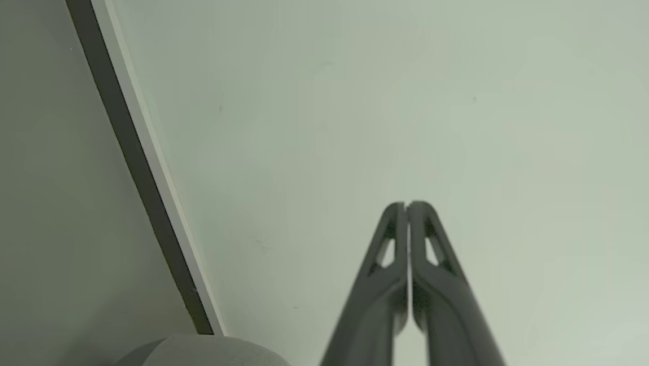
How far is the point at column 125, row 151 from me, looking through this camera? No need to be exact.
78 cm
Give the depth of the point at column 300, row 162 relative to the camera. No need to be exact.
73 cm
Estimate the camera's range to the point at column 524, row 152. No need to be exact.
64 cm
